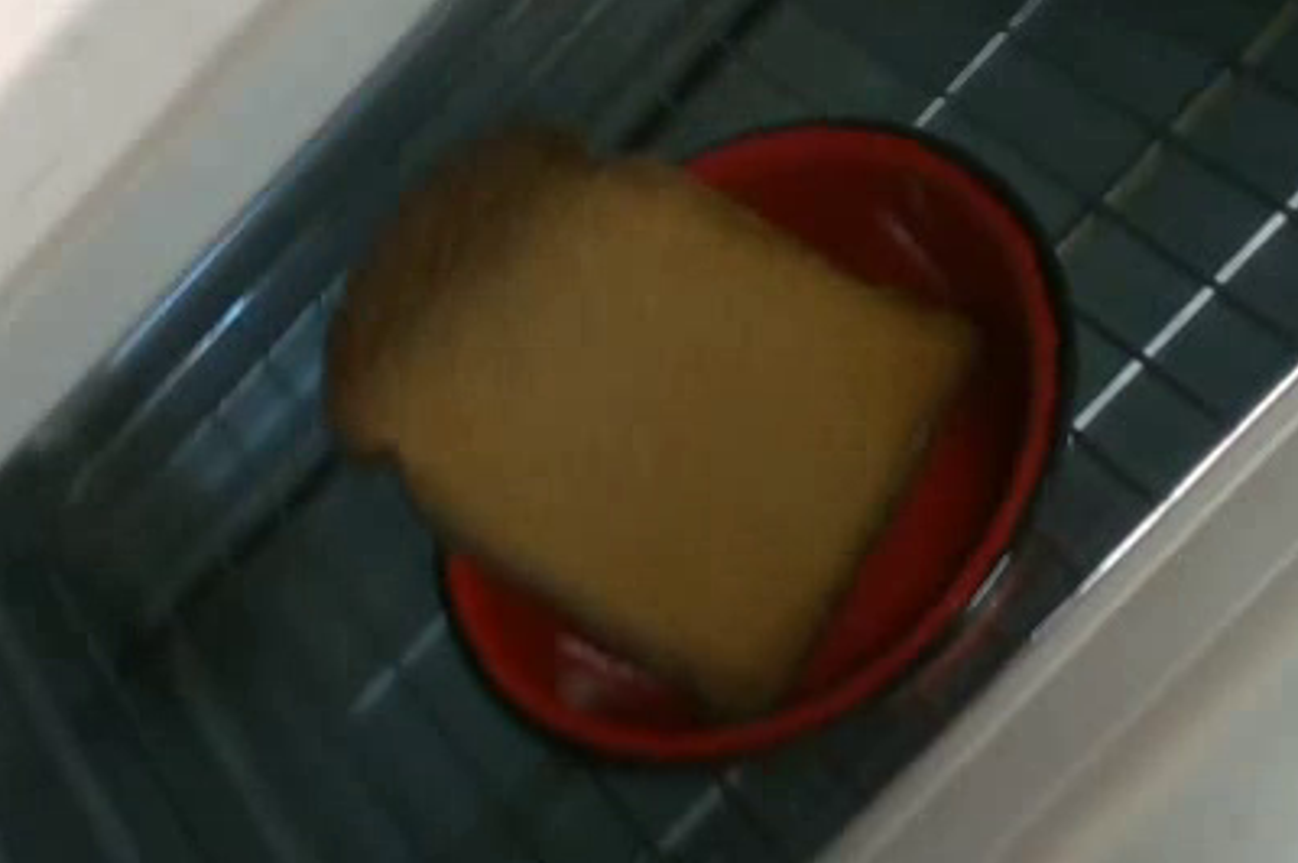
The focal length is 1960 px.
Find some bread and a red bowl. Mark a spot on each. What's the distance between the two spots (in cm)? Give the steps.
Bread: at (631, 394), depth ≈ 43.1 cm
Red bowl: at (884, 199), depth ≈ 43.6 cm
Difference in the image plane ≈ 7.1 cm
Depth difference = 43.6 - 43.1 = 0.5 cm
Distance = √(difference in the image plane² + depth difference²) = √(7.1² + 0.5²) = 7.1 cm
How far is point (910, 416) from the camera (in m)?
0.435
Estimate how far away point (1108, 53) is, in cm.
51.4
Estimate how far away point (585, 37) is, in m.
0.584
